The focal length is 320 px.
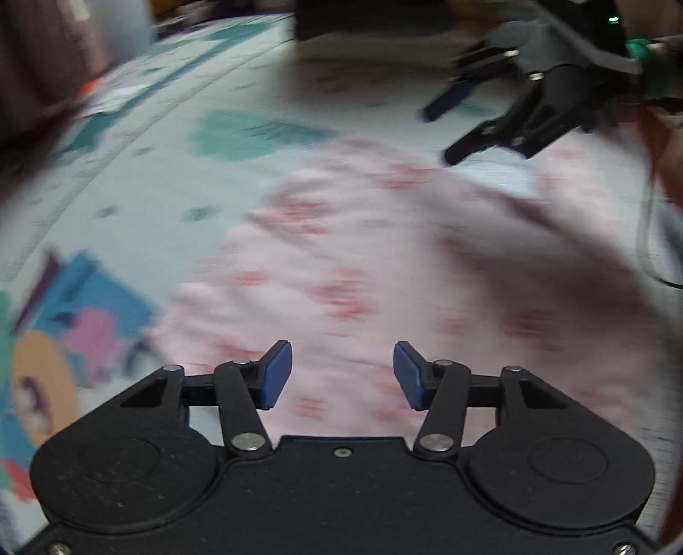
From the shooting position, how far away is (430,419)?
0.07 m

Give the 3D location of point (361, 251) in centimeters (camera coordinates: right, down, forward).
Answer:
(1.2, -1.7, 20.1)

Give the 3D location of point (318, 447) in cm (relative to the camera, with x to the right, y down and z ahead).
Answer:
(-0.5, 3.6, 6.0)

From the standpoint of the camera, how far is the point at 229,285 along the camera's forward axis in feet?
0.65

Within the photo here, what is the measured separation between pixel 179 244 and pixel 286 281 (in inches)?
3.79

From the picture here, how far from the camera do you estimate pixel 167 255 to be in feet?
0.70

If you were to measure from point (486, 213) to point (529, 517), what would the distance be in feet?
0.67

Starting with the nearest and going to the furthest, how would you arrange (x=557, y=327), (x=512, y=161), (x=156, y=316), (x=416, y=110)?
(x=557, y=327) < (x=156, y=316) < (x=512, y=161) < (x=416, y=110)

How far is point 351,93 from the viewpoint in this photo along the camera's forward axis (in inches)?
11.59

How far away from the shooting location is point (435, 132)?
254mm

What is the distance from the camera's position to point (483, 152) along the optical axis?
23.9 cm

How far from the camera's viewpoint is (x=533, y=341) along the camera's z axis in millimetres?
163

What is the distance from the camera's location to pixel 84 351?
0.18 metres

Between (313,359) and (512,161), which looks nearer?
(313,359)

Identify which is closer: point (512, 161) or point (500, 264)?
point (500, 264)

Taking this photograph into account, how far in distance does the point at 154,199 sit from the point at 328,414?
23.3 centimetres

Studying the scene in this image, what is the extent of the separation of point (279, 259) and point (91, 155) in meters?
0.35

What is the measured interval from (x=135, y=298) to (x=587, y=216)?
0.36 metres

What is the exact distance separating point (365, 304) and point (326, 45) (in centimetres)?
38.6

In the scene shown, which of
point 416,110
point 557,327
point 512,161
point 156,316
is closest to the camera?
point 557,327

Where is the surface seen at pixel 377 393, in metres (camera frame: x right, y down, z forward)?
(0.018, 0.062, 0.160)

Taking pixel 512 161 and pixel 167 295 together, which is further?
pixel 512 161

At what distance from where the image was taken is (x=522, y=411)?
0.212ft
